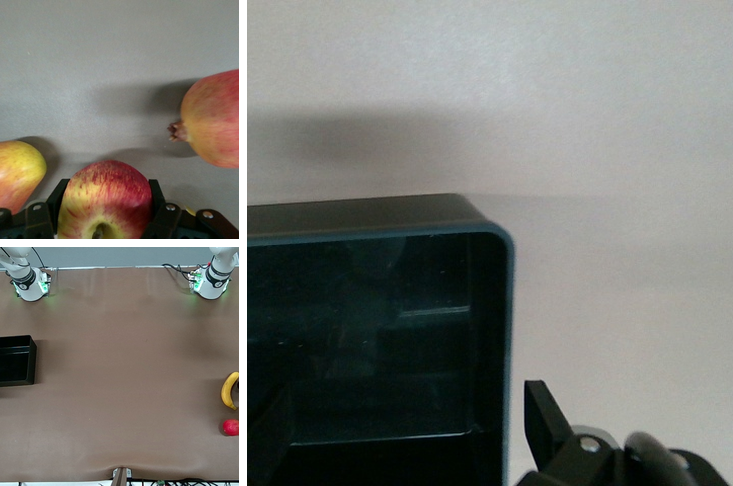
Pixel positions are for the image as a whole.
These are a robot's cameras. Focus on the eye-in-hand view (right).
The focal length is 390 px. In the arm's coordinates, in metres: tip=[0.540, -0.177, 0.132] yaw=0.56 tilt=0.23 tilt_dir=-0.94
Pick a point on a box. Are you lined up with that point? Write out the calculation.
Box: pixel (504, 304)
Going straight down, the gripper lands at: (415, 264)
Offset right in the image ≈ 0.051 m
Offset up in the image ≈ 0.007 m, after correcting for the viewing angle (in raw pixels, the point is below the landing spot)
Image right, in the arm's axes = (cos(yaw), sin(yaw)) = (cos(0.56), sin(0.56)) = (0.847, 0.531)
Image up, in the arm's axes = (-sin(yaw), cos(yaw)) = (-0.531, 0.847)
Move = offset right * image right + offset up * image up = 0.051 * (0.847, 0.531) + 0.007 * (-0.531, 0.847) = (0.039, 0.033) m
New position = tip + move = (0.540, -0.177) + (0.039, 0.033) = (0.579, -0.144) m
Distance to move = sqrt(0.039^2 + 0.033^2) = 0.051 m
Lined up (within 0.02 m)? 0.051 >= 0.02, so no
